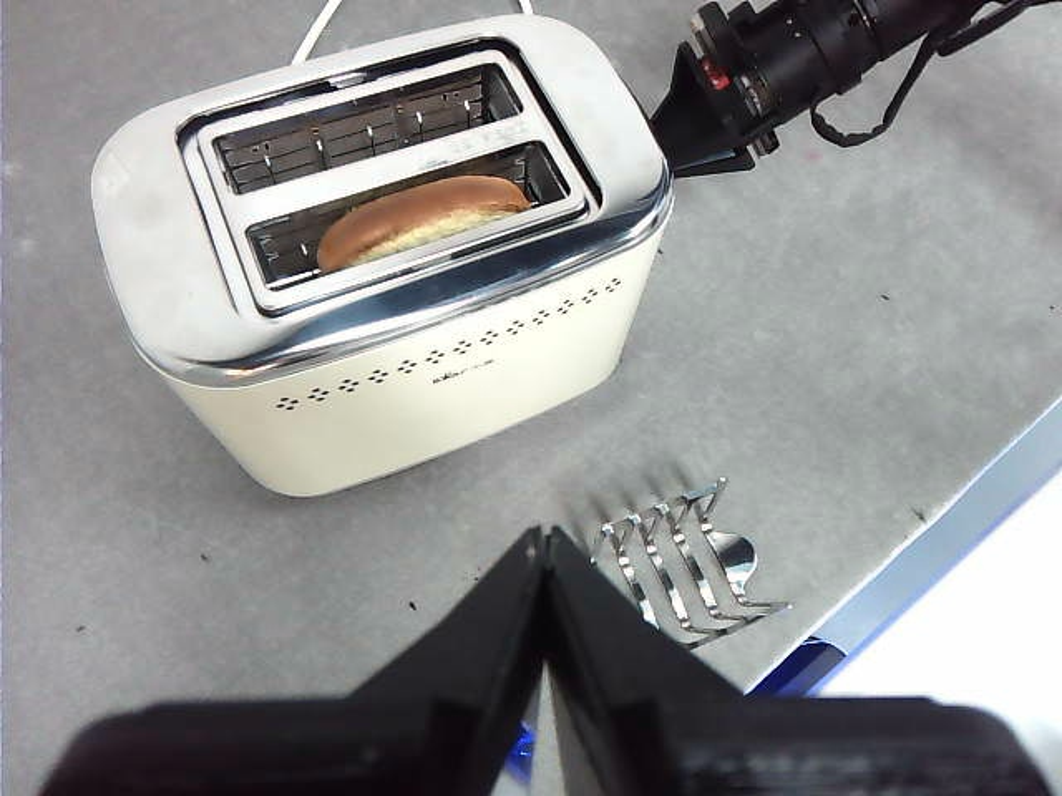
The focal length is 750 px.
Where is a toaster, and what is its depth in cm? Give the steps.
Location: (344, 377)
Opposite edges: (131, 337), (665, 159)
Span in the image = sqrt((665 - 131)**2 + (337 - 159)**2) = 563 px
Actual span ~ 24.1 cm
Depth = focal length * actual span / span in the image = 750 * 24.1 / 563 = 32.1 cm
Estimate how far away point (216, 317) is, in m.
0.301
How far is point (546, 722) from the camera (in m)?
0.423
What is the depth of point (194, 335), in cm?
29.8
